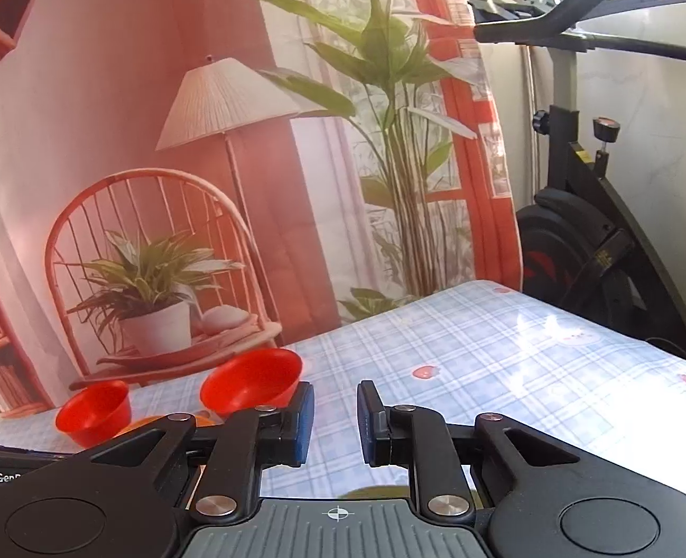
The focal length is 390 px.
Q1. Next: the surface at (127, 53) or the surface at (610, 270), which is closer to the camera?
A1. The surface at (127, 53).

Q2. How much distance separates the camera from the surface at (210, 66)?
A2. 54.7 cm.

Q3. Distance from the surface at (198, 2) to the surface at (666, 197)?
A3. 103.3 cm.

Q4. Tell me whether the surface at (527, 239) is closer to the camera than the surface at (198, 2). Write 1 for yes and 0 for no.
A4. 0

Q5. Now find how far the surface at (520, 127) is from the surface at (127, 53).
A5. 100.3 cm.

